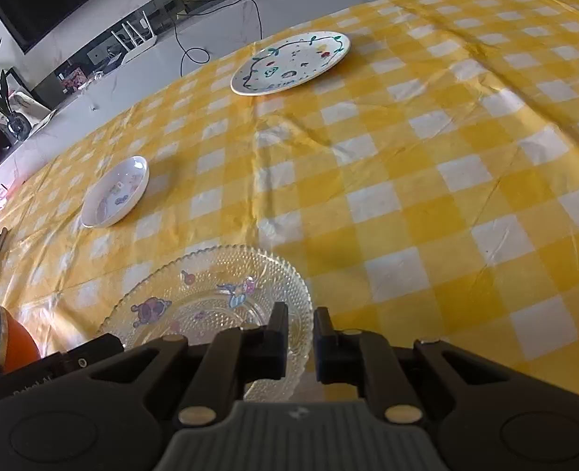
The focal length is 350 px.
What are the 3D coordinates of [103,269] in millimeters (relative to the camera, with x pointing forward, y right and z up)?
(282, -166, -30)

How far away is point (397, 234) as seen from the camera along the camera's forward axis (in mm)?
194

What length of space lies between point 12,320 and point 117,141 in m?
0.32

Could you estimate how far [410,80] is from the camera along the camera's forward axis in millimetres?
279

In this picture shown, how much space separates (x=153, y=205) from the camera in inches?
12.07

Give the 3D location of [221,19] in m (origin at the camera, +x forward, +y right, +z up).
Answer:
(1.243, -0.288, 0.891)

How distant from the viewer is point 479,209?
0.594 ft

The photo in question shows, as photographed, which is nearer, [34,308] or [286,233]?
[286,233]

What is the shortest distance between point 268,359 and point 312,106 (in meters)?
0.26

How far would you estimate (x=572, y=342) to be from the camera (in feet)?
0.39

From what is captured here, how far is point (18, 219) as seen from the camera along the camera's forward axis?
0.48 m

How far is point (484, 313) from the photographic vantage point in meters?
0.15

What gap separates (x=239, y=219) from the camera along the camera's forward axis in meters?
0.25

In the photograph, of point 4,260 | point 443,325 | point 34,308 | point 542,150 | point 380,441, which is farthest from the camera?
point 4,260

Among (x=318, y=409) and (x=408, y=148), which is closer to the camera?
(x=318, y=409)

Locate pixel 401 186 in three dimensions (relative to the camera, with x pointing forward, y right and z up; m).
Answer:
(0.213, 0.071, 0.031)

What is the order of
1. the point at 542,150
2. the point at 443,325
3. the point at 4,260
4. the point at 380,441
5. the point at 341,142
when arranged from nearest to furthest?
the point at 380,441 < the point at 443,325 < the point at 542,150 < the point at 341,142 < the point at 4,260

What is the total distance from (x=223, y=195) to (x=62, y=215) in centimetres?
27.1

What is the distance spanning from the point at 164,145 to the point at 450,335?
347 millimetres

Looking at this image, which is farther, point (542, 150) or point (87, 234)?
point (87, 234)

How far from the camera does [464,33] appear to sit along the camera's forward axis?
30.3cm

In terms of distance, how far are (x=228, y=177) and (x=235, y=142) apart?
4.8 cm

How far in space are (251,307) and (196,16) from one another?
155.3cm
